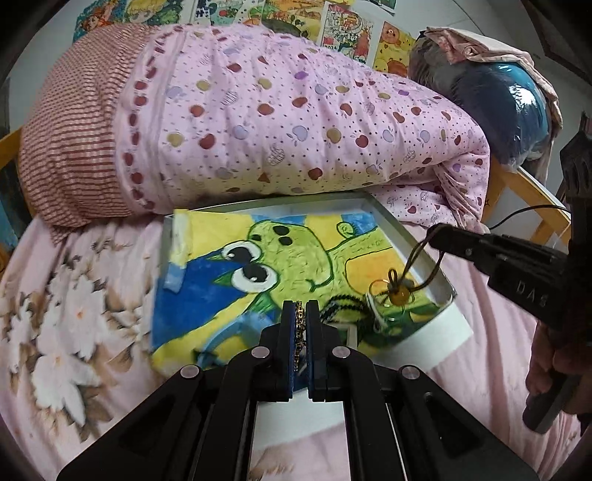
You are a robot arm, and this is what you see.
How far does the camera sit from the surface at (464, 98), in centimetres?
36.1 cm.
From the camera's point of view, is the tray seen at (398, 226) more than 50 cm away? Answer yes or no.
No.
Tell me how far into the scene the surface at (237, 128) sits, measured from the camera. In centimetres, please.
22.7 cm.
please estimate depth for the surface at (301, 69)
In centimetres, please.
24.5 cm.
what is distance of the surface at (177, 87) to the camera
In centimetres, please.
20.1 cm.
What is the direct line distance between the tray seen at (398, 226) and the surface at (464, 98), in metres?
0.432 m.
